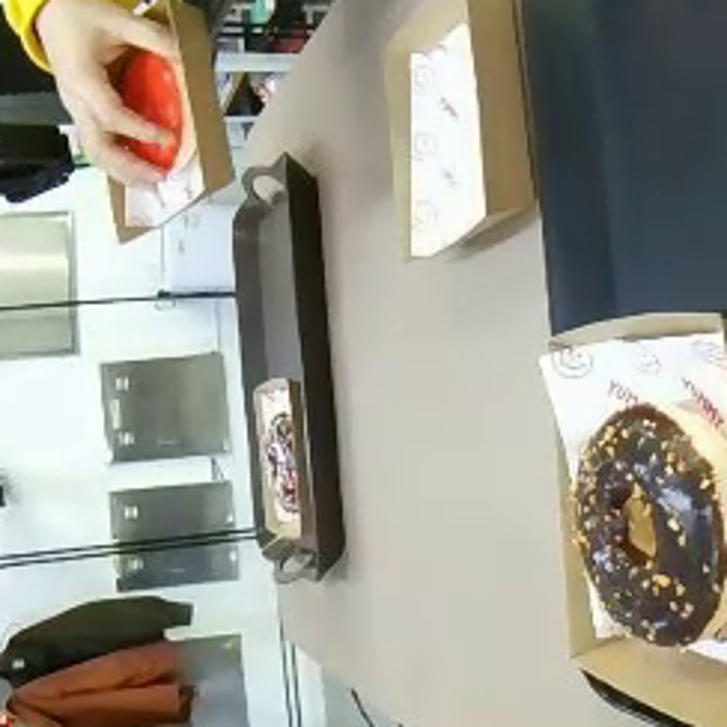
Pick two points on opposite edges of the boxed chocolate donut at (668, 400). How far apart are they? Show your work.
Actual span ≈ 15.2 cm
Edge pixels: (660, 318), (689, 722)
Span in pixels = √((689 − 660)² + (722 − 318)²) = 405 px
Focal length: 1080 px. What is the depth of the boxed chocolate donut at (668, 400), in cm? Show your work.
Depth = focal length × actual span ÷ span in pixels = 1080 × 15.2 ÷ 405 = 40.5 cm
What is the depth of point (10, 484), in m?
4.231
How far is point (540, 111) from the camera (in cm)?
45.9
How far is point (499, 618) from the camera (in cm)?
64.8
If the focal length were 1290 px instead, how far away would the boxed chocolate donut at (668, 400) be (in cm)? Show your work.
Depth = focal length × actual span ÷ span in pixels = 1290 × 15.2 ÷ 405 = 48.4 cm
